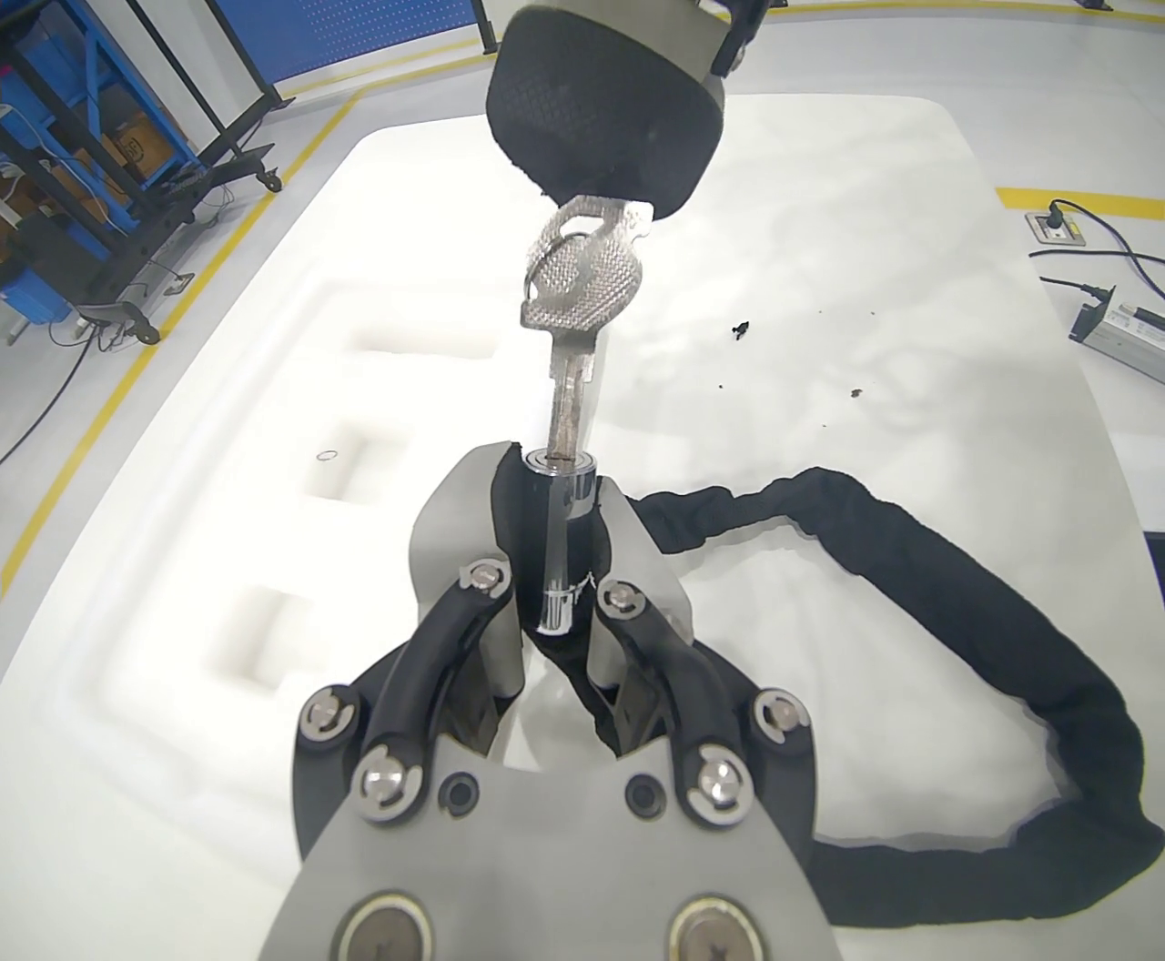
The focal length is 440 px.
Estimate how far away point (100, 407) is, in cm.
139.6
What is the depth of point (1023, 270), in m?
0.249
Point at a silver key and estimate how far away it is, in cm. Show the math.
Pixel: (580, 278)
Endpoints: (552, 461), (596, 198)
Size in pixels = √((596 - 552)² + (461 - 198)²) = 267 px
Real size ≈ 5.6 cm
Depth = focal length × real size / size in pixels = 440 × 5.6 / 267 = 9.2 cm
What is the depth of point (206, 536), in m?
0.209
